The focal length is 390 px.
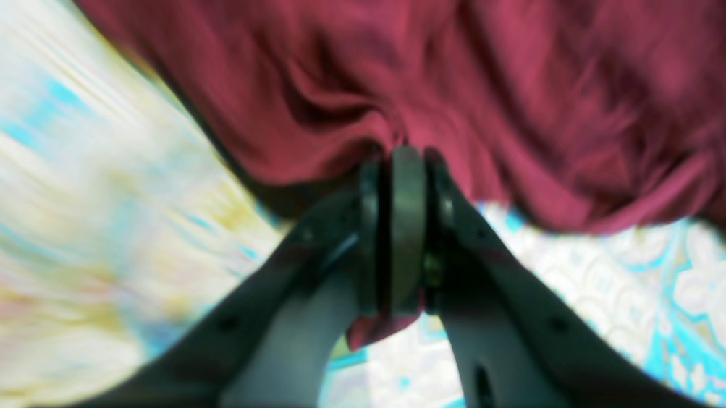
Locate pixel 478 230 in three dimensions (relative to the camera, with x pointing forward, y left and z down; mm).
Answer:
(84, -25, 6)

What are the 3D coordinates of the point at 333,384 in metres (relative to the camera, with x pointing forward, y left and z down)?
(0.172, 0.012, 0.078)

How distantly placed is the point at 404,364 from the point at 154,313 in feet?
0.348

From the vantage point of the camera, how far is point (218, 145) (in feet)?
0.586

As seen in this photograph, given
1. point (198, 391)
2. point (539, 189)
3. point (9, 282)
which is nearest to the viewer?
point (198, 391)

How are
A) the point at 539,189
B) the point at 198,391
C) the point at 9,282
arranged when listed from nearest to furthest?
the point at 198,391 < the point at 9,282 < the point at 539,189

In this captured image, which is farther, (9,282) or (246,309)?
(9,282)

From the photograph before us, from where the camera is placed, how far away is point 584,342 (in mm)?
57

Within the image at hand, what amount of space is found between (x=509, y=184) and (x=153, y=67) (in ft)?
0.581

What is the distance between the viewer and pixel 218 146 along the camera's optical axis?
0.179 m

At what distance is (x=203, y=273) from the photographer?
168 mm

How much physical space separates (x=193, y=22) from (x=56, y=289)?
0.382 ft

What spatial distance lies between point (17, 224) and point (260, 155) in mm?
88

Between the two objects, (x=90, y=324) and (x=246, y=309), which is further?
(x=90, y=324)

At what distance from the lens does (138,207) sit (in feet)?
0.546

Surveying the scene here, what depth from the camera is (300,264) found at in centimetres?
7.9

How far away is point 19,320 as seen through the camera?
150mm

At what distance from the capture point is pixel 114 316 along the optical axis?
0.157m

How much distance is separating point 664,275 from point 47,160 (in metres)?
0.339

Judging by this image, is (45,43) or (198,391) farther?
(45,43)

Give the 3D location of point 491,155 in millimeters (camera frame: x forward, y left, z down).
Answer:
(206, -70, -27)

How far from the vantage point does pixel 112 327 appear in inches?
6.15

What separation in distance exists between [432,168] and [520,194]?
11.9 cm
